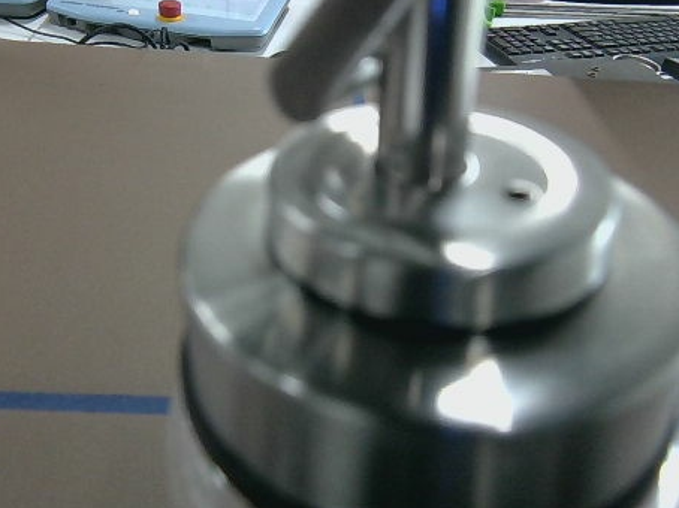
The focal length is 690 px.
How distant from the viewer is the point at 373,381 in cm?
12.9

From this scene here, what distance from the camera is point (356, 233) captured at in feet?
0.44

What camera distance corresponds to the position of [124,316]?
1.183 feet

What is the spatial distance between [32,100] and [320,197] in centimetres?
46.4

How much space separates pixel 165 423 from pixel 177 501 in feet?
0.13

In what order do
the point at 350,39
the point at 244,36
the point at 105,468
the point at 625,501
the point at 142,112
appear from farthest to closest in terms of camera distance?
the point at 244,36 > the point at 142,112 > the point at 105,468 > the point at 625,501 > the point at 350,39

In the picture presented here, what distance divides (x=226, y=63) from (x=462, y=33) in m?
0.52

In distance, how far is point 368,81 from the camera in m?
0.14

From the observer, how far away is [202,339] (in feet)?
0.46

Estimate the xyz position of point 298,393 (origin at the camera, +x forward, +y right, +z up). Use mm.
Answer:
(129, -8, -26)

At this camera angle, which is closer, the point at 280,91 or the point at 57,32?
the point at 280,91

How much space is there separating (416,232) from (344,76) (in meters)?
0.03

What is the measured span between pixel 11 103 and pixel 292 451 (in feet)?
1.58

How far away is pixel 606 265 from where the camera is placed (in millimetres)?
145

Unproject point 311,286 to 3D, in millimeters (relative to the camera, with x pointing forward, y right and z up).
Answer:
(140, -6, -6)

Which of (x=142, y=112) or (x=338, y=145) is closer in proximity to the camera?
(x=338, y=145)

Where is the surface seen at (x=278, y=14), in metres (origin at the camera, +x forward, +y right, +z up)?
(0.929, -0.083, 0.329)

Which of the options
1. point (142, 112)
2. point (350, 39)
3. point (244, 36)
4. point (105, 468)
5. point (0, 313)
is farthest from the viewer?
point (244, 36)

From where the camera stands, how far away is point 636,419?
141 millimetres

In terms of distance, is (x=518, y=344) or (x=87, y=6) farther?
(x=87, y=6)

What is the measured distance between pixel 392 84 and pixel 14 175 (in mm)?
385

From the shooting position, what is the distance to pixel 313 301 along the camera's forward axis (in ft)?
0.46

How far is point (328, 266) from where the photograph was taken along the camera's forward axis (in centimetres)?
13.6
